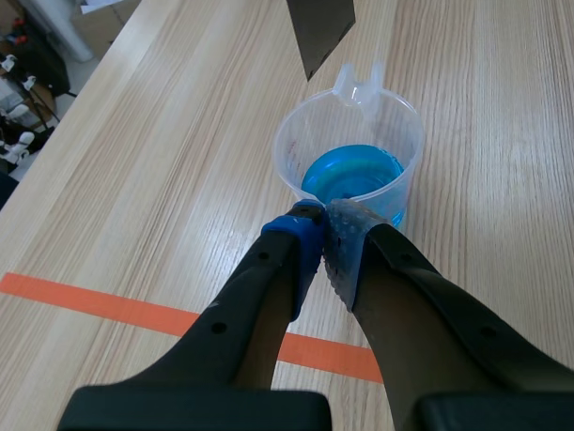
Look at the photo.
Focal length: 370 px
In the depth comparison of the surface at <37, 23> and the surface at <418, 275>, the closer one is the surface at <418, 275>.
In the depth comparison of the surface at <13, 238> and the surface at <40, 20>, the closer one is the surface at <13, 238>.
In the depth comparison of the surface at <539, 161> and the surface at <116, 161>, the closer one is the surface at <539, 161>.
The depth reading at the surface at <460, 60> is thirty-six centimetres.
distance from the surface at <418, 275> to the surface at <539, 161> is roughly twenty-seven centimetres
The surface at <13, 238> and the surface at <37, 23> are two hundred twenty centimetres apart.
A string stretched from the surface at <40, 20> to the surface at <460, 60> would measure two hundred thirty-eight centimetres.
